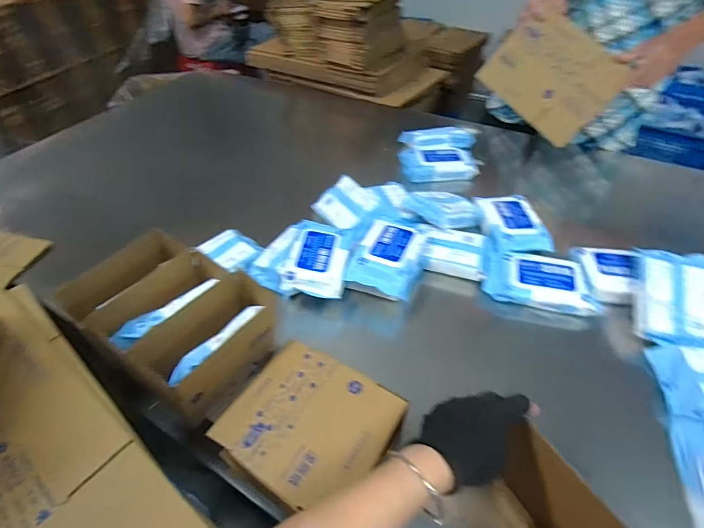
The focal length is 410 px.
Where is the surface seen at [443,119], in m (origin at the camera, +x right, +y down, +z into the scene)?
(0.381, -0.613, 1.770)

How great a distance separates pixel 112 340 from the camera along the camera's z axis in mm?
547

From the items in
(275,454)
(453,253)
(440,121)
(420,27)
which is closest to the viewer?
(275,454)

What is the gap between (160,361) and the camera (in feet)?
1.72

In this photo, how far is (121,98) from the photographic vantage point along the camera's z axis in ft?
6.00

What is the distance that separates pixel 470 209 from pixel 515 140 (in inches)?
24.93

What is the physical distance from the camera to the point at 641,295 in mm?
709

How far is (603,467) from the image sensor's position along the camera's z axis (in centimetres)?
76.1

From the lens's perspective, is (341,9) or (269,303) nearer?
(269,303)

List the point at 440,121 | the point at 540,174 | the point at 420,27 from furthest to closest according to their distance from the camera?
the point at 420,27
the point at 440,121
the point at 540,174

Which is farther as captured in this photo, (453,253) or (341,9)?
(341,9)

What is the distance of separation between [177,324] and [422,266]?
1.474 ft

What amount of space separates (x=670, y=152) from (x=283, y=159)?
1862 mm

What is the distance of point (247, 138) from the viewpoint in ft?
7.29

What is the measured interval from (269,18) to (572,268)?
140.6 cm

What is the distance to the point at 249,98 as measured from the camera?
2206mm

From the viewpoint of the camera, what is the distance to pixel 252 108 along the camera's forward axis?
7.235ft

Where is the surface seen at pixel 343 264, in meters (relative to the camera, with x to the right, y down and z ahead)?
(-0.017, 0.001, 0.723)

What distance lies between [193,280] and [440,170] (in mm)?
662

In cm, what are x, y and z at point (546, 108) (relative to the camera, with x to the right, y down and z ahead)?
(45.6, -36.7, 100.6)

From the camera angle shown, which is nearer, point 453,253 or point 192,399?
point 192,399

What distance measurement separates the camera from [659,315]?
682 mm

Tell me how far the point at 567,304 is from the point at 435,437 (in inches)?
15.73
